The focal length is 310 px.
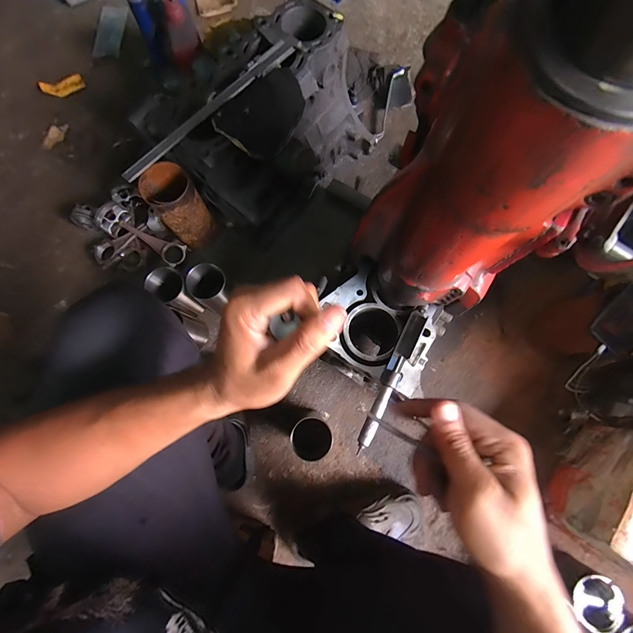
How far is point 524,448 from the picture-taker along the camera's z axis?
0.21 m

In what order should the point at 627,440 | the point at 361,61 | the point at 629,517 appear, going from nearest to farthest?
the point at 629,517
the point at 627,440
the point at 361,61

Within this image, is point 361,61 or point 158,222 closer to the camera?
point 158,222

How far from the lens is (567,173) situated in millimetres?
153

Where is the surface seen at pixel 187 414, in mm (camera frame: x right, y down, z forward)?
(-99, 75, 241)

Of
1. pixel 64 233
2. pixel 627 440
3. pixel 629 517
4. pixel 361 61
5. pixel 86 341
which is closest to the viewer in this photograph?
pixel 86 341

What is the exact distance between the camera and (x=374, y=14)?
95.5 centimetres

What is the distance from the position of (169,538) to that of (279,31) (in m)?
0.82

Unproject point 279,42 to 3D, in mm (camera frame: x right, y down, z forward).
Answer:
(-67, -491, 563)

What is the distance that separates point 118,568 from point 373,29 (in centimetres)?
133.4

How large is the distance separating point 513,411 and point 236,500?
653 millimetres

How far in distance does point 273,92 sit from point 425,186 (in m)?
0.45

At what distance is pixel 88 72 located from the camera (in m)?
0.90

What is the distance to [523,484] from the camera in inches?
7.87

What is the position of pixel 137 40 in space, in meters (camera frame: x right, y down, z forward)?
(-0.485, -0.747, 0.849)

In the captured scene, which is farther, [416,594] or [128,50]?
[128,50]

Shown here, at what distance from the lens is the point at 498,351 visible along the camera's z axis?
0.75 m

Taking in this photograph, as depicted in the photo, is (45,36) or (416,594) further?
(45,36)

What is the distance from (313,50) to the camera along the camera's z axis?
1.912 feet

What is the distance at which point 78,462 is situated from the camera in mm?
253

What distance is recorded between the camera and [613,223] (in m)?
0.26

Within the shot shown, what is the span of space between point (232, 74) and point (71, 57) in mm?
685

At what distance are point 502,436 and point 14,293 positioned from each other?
1.13 metres
